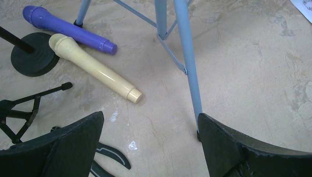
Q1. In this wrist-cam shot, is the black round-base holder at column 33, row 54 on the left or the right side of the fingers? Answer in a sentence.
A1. To bring the tool in line with the black round-base holder at column 33, row 54, nudge it left.

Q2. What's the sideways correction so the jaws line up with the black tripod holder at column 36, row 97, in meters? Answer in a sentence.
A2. Lining my fingers up with the black tripod holder at column 36, row 97 takes a sideways move of 0.220 meters to the left.

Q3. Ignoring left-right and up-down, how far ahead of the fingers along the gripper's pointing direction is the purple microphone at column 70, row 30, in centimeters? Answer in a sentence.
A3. In the gripper's forward direction, the gap from the tips to the purple microphone at column 70, row 30 measures 25.3 centimeters.

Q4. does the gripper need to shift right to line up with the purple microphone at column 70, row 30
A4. No

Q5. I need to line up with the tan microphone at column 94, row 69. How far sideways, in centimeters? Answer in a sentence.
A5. I need to move sideways to line up with the tan microphone at column 94, row 69, and the move is 12.2 centimeters to the left.

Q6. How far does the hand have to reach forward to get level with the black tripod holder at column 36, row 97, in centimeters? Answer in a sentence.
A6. Looking down the gripper's axis, the fingertips are behind the black tripod holder at column 36, row 97 by 10.3 centimeters.

